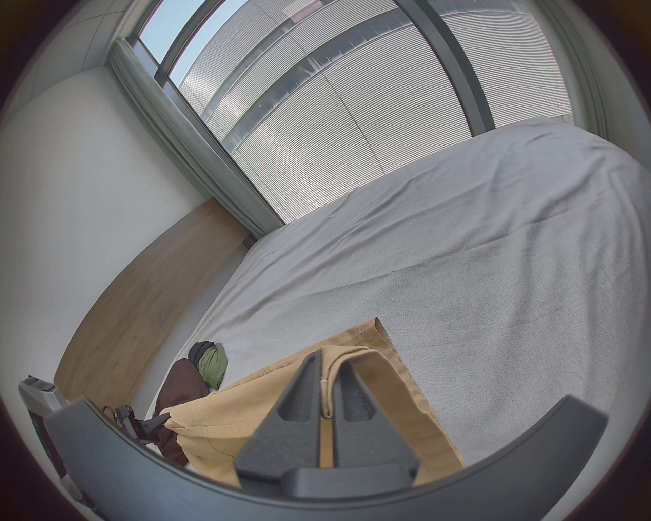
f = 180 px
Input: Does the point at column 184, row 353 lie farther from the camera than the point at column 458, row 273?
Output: yes
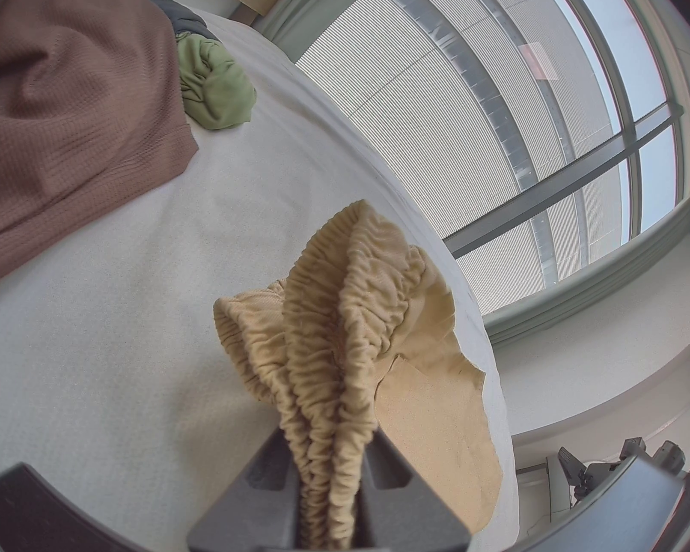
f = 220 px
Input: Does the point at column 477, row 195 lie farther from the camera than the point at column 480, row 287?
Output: no
